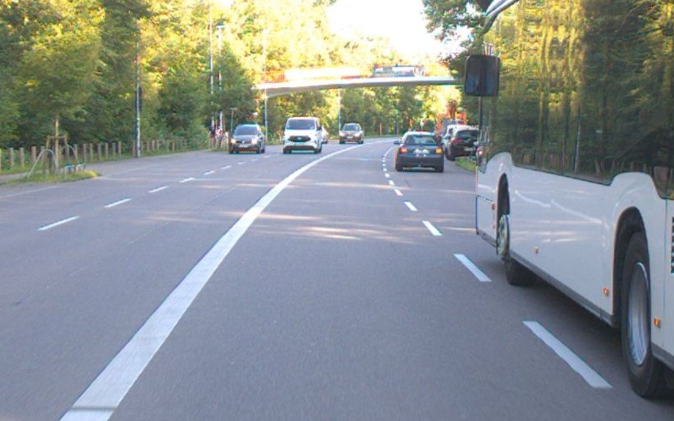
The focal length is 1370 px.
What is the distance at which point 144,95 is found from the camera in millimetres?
77940

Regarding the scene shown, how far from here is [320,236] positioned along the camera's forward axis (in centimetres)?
1940

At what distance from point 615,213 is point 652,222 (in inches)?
41.0

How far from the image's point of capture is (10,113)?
51007 millimetres

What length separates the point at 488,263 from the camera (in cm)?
1604

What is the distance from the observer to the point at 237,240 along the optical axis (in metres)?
18.6

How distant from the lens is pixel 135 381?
8.36 metres

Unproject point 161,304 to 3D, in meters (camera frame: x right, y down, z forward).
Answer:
(-1.52, 0.77, 11.89)

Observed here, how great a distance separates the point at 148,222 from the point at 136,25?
48080mm

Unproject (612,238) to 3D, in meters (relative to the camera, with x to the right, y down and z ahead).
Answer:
(1.82, 0.18, 9.06)

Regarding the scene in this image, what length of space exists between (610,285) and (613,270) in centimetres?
14

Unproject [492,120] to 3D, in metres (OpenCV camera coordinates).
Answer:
(1.77, -0.97, 15.51)

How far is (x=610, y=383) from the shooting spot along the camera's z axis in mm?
8550

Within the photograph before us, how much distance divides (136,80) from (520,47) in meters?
57.9

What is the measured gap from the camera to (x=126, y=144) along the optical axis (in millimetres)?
73337

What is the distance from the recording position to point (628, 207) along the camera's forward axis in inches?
340
